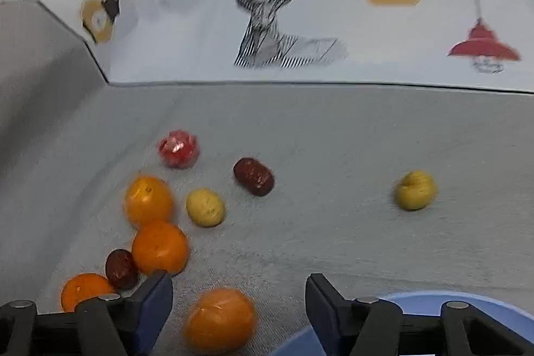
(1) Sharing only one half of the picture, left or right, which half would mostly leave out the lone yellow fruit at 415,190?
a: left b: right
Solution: a: left
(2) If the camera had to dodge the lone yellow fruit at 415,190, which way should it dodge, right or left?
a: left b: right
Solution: a: left
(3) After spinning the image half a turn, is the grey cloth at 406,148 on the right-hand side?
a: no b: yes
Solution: a: no
